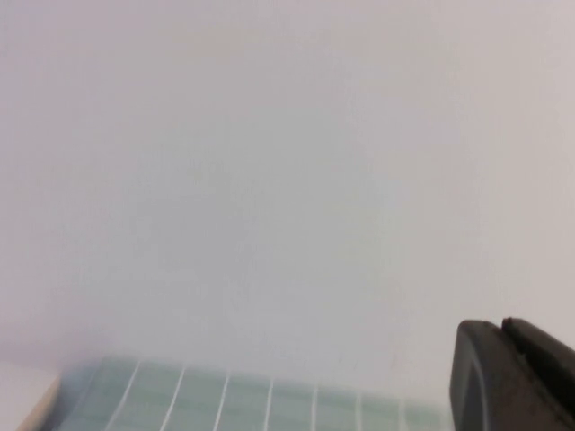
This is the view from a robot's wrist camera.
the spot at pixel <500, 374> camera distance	90 mm.
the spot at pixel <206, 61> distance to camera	429 mm.
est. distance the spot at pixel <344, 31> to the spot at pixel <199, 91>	122 mm.
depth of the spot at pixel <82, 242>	486 mm.
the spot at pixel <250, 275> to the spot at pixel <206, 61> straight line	184 mm.
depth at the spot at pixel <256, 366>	511 mm.
